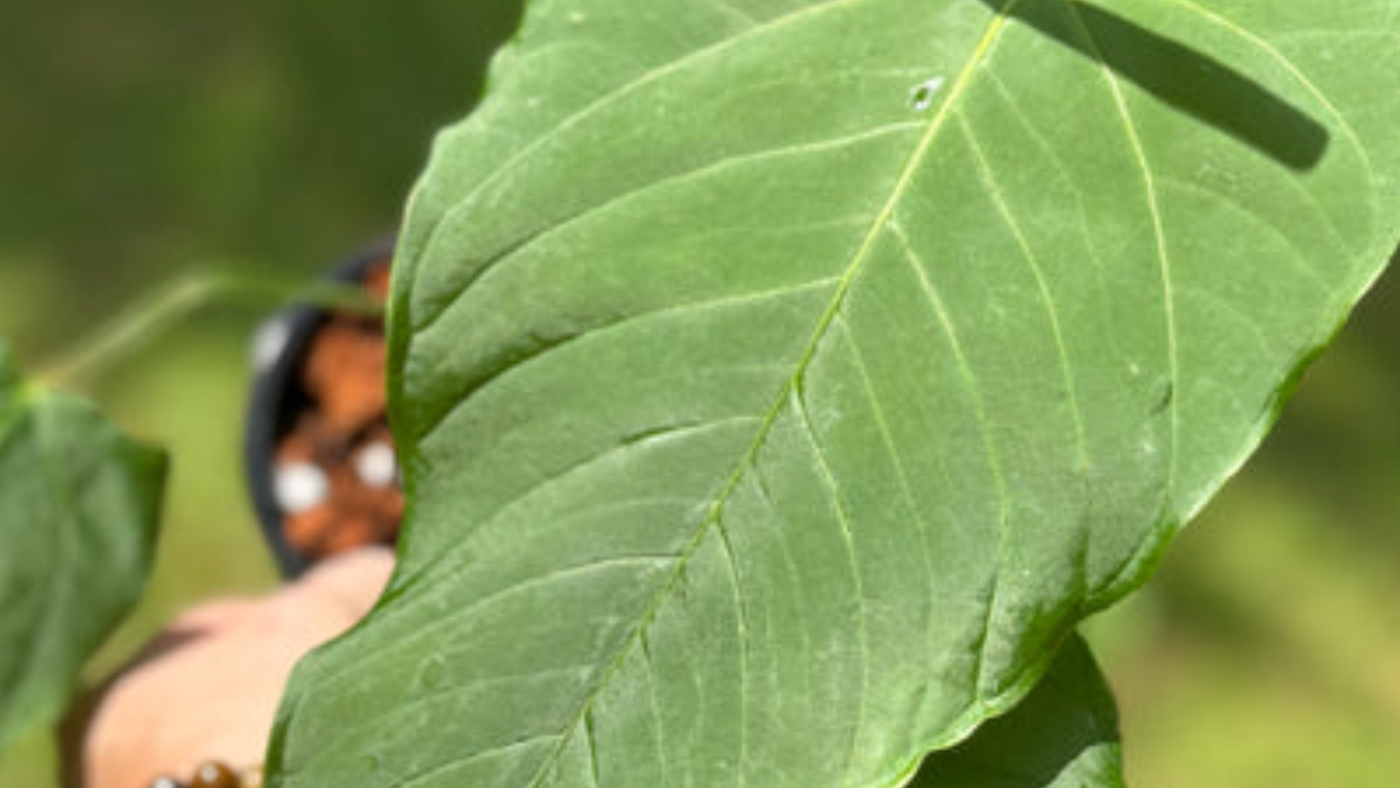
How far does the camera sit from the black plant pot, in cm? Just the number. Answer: 106.3
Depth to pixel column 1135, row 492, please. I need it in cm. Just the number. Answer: 70.1
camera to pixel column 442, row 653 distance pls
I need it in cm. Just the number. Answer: 71.4
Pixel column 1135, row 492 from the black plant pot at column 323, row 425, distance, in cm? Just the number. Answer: 41.1
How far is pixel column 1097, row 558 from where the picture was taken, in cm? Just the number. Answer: 70.0
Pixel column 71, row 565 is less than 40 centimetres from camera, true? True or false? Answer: False.
